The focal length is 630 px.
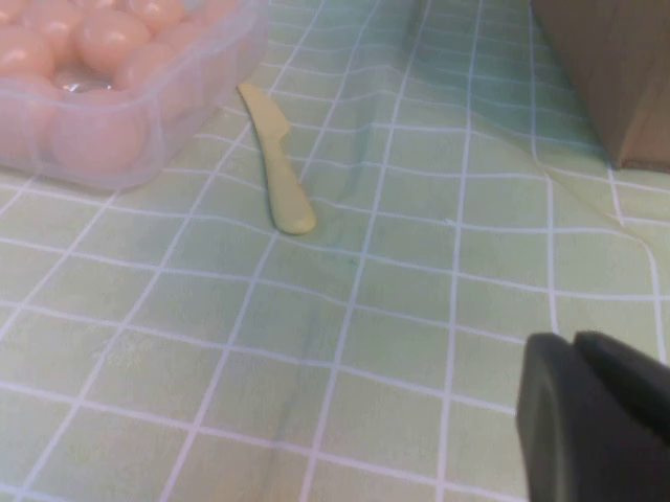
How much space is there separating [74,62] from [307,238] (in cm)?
22.4

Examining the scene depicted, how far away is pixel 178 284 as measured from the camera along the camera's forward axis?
301 millimetres

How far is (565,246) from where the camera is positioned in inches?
13.07

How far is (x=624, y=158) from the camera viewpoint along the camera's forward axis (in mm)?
396

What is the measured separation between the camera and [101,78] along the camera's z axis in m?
0.43

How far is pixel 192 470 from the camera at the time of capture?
23.1cm

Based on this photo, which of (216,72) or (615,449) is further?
(216,72)

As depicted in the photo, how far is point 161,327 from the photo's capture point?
0.28 metres

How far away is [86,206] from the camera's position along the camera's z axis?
0.34 meters

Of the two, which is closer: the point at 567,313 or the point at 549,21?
the point at 567,313

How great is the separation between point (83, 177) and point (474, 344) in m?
0.22

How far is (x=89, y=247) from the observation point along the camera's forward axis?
12.52 inches

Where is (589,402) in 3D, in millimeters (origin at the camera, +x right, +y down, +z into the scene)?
(36, 20, 87)

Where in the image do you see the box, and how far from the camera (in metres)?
[210, 63], 0.371 metres

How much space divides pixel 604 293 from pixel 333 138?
18.8cm

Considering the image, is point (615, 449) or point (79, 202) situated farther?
point (79, 202)

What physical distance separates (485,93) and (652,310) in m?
0.22

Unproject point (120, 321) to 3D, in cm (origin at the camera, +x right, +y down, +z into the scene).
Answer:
(-9.1, 2.8, 28.3)
